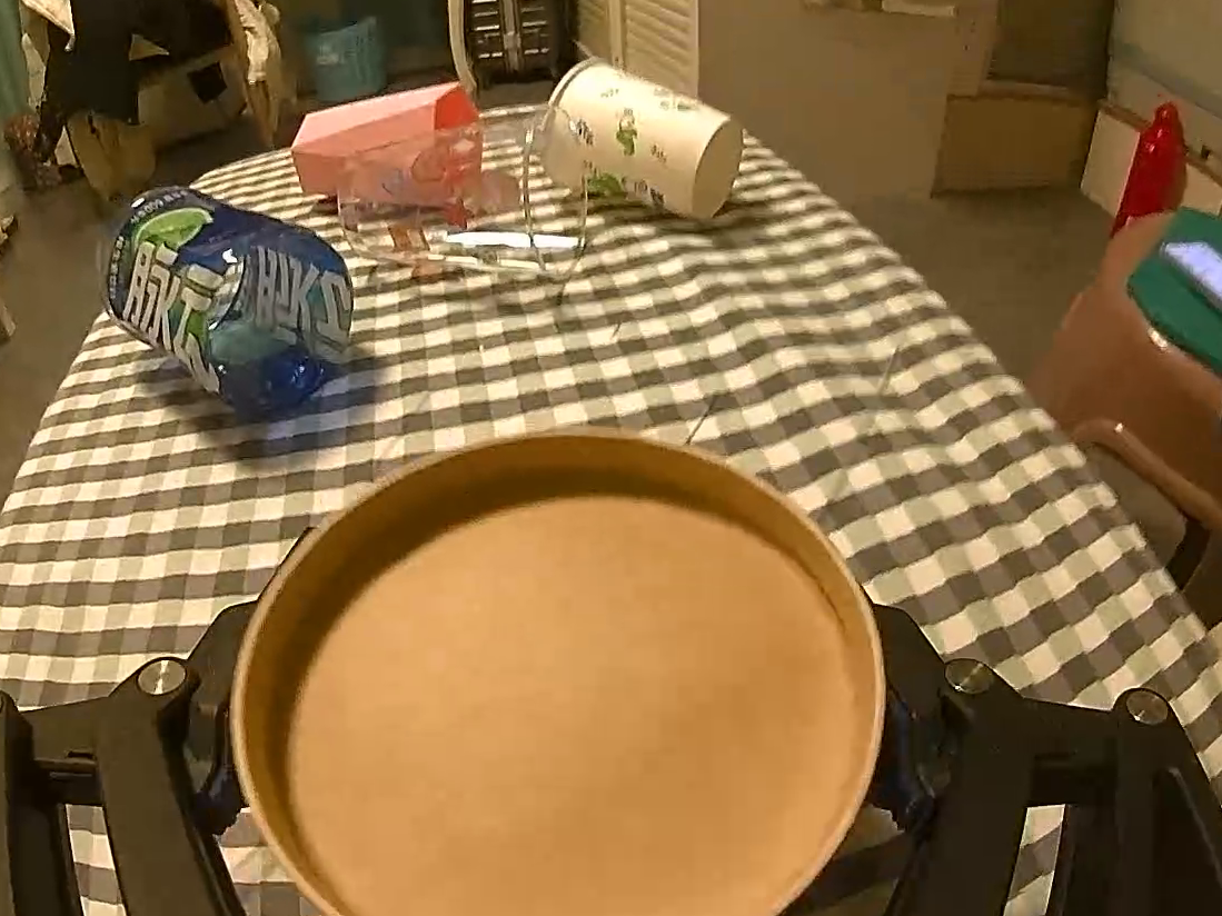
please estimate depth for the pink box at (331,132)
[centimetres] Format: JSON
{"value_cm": 34.6}
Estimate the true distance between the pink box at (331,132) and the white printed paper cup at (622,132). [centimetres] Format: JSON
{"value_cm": 16.0}
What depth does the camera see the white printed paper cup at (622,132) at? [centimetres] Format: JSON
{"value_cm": 30.6}
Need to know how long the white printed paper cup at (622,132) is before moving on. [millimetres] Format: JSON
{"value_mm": 93}
